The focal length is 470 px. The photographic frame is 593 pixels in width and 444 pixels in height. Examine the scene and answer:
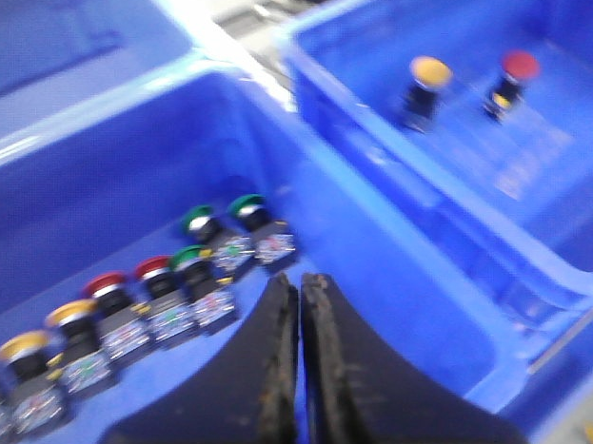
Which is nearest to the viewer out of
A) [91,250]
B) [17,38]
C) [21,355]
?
[21,355]

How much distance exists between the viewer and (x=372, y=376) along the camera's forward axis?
7.7 centimetres

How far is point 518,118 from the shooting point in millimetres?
566

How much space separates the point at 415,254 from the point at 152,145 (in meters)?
0.245

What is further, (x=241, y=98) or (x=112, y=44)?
(x=112, y=44)

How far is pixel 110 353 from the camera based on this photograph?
392mm

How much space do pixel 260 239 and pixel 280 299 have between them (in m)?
0.335

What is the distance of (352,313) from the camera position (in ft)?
0.343

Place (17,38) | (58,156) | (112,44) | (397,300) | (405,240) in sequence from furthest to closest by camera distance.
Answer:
(112,44) → (17,38) → (58,156) → (397,300) → (405,240)

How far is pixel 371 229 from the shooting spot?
0.310 m

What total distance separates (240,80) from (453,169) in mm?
278

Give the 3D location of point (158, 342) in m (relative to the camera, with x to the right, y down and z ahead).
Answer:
(-0.118, 0.103, 0.407)

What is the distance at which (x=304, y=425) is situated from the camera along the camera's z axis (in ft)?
0.605

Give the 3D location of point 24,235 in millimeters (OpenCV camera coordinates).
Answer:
(-224, 11, 388)

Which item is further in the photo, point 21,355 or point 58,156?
point 21,355

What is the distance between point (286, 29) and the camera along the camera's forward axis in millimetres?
410

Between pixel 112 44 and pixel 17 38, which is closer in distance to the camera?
pixel 17 38

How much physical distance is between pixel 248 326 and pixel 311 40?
377 millimetres

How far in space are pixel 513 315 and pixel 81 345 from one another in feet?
1.109

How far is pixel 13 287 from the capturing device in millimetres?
422

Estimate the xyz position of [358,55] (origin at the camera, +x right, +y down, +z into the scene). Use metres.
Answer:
(0.064, -0.172, 0.476)

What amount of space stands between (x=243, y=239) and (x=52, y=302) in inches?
7.31

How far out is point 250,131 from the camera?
1.339ft
